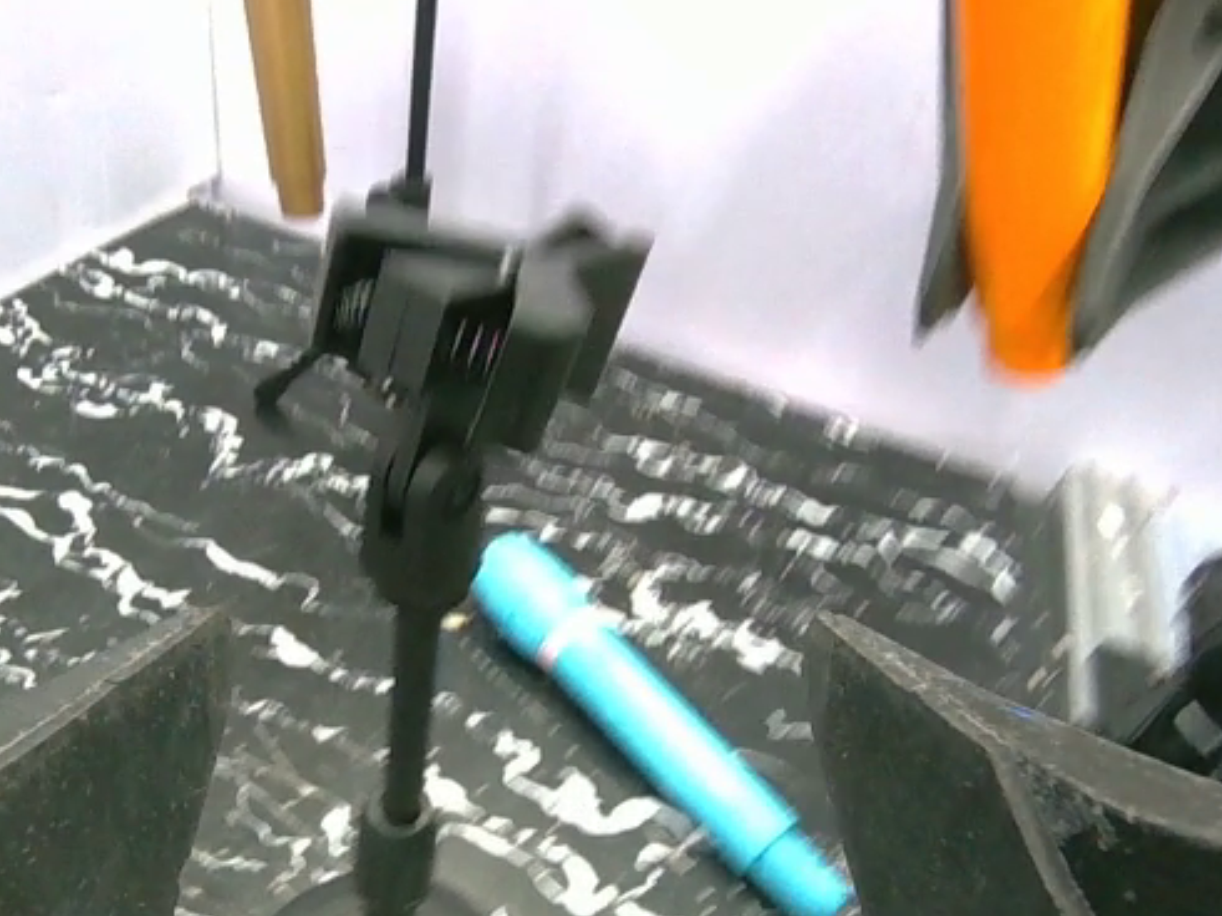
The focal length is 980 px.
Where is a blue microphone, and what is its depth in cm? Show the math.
Position in the image: (528, 593)
Opposite edges: (632, 761), (688, 705)
Apparent span = √((688 - 632)² + (761 - 705)²) = 79 px
Real span ≈ 3.7 cm
Distance = focal length · real span / apparent span = 980 · 3.7 / 79 = 45.9 cm
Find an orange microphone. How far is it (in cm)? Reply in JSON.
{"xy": [289, 33], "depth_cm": 49.0}
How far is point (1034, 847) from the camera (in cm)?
8.4
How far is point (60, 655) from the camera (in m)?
0.464
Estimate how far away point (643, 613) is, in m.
0.544
